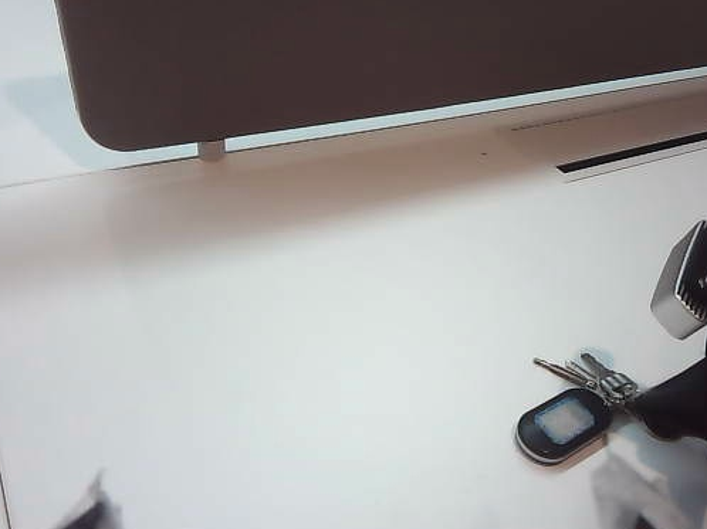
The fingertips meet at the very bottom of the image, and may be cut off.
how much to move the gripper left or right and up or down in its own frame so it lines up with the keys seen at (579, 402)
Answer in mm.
110 mm right, 201 mm down.
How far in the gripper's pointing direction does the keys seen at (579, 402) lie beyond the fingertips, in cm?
Approx. 26.3 cm.
